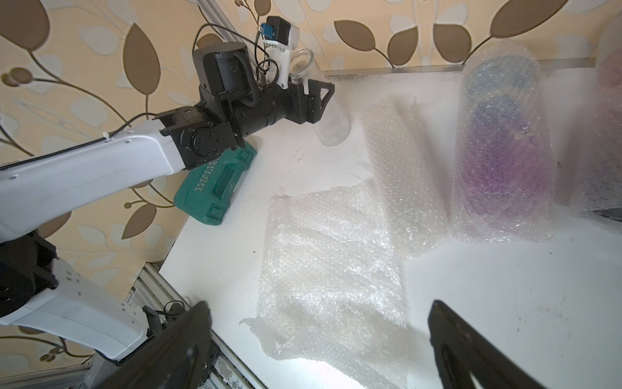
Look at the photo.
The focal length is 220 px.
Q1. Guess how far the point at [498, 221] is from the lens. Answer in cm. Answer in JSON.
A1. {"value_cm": 26.4}

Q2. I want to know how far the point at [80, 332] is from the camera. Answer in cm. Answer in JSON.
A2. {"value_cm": 32.2}

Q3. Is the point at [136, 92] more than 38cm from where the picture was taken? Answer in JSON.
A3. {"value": true}

